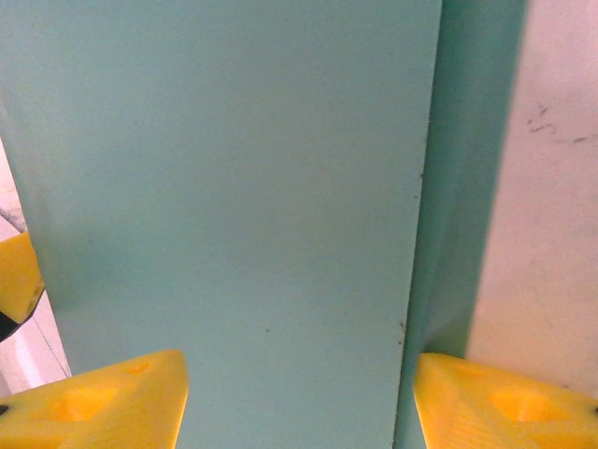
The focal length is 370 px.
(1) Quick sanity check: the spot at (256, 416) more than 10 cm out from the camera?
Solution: Yes.
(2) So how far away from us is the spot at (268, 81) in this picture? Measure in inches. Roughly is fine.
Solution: 4 in.
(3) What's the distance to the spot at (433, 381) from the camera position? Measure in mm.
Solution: 82 mm.
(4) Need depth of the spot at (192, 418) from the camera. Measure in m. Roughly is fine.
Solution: 0.17 m.
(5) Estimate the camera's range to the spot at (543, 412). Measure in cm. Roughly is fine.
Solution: 7 cm.
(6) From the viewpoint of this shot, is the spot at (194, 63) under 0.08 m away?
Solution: No.
